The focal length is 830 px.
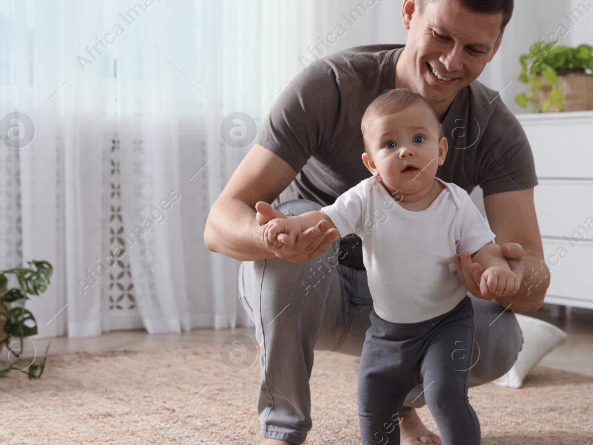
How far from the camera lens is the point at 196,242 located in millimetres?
3025

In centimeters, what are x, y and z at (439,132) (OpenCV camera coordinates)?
(20, -13, 117)

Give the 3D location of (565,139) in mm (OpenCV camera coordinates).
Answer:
(973, -301, 2941)

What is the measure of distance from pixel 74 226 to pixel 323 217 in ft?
5.80

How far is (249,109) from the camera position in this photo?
305 cm

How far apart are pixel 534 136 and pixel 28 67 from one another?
1.79 m

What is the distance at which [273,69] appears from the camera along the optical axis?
307cm

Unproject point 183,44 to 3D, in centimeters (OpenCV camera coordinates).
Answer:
(-39, -62, 293)

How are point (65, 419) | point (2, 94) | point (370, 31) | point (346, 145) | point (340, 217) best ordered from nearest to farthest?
point (340, 217) → point (346, 145) → point (65, 419) → point (2, 94) → point (370, 31)

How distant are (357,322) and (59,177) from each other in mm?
1647

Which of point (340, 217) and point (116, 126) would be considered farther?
point (116, 126)

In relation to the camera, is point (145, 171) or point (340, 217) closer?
point (340, 217)

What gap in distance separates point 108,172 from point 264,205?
71.5 inches

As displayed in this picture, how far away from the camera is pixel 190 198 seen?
2.99 metres

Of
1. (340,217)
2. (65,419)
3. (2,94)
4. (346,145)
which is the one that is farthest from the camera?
(2,94)

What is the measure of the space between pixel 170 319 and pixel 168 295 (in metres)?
0.08

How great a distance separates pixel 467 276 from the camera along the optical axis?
3.73ft

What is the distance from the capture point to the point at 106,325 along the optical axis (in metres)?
2.87

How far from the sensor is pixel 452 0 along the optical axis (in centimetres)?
126

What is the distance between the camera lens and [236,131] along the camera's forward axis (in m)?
3.03

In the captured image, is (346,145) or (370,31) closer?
(346,145)

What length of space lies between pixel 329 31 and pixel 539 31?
43.1 inches

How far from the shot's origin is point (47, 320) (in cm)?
275
